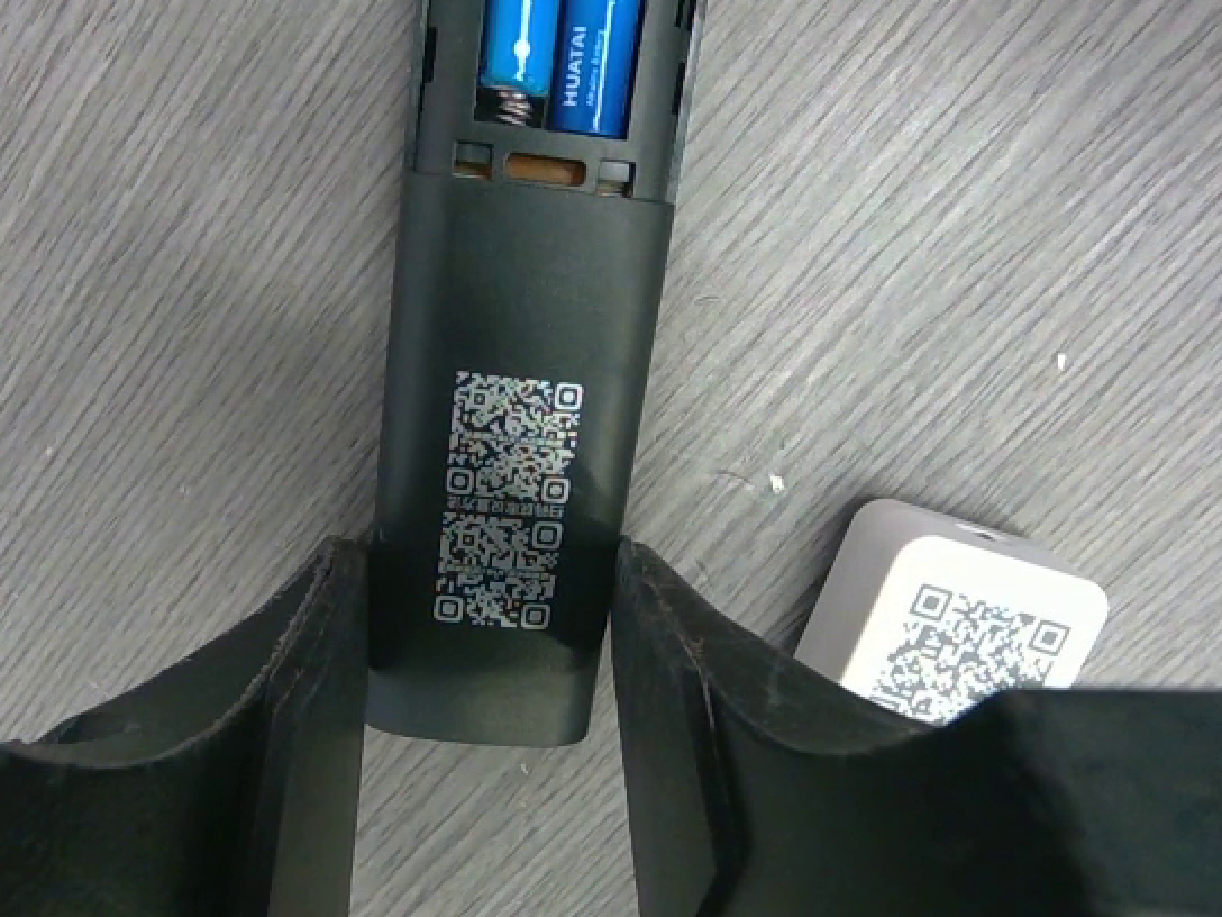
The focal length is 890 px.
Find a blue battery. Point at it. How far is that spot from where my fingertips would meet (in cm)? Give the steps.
Where the fingertips would meet: at (494, 562), depth ≈ 14.9 cm
Blue battery: at (598, 16), depth ≈ 11.8 cm
Ahead = object depth - fingertip depth = 11.8 - 14.9 = -3.1 cm
Right of the fingertips ≈ 1.5 cm
Down from the fingertips ≈ -7.7 cm
Straight-line distance = sqrt(ahead^2 + right^2 + down^2) = sqrt((-3.1)^2 + 1.5^2 + (-7.7)^2) = 8.4 cm
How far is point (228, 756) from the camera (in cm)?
6.8
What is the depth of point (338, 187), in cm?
13.5
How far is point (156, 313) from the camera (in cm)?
14.1
